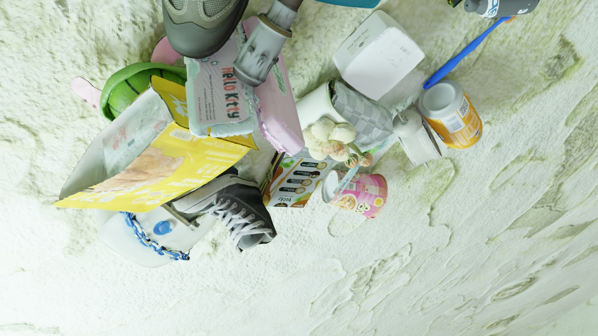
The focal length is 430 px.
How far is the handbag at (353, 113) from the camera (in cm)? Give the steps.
Edges: (298, 100), (391, 134)
Actual span ≈ 16.0 cm
Span in the image = √((391 − 298)² + (134 − 100)²) = 99 px
Depth = focal length × actual span ÷ span in the image = 430 × 16.0 ÷ 99 = 69.5 cm
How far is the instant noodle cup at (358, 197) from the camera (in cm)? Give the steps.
Edges: (322, 194), (387, 194)
Actual span ≈ 13.4 cm
Span in the image = 387 − 322 = 65 px
Depth = focal length × actual span ÷ span in the image = 430 × 13.4 ÷ 65 = 88.6 cm
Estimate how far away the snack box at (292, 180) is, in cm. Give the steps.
Edges: (264, 204), (333, 161)
Actual span ≈ 15.5 cm
Span in the image = √((333 − 264)² + (204 − 161)²) = 81 px
Depth = focal length × actual span ÷ span in the image = 430 × 15.5 ÷ 81 = 82.3 cm
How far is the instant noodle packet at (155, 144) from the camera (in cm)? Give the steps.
Edges: (183, 86), (66, 207)
Actual span ≈ 22.3 cm
Span in the image = √((183 − 66)² + (207 − 86)²) = 168 px
Depth = focal length × actual span ÷ span in the image = 430 × 22.3 ÷ 168 = 57.1 cm
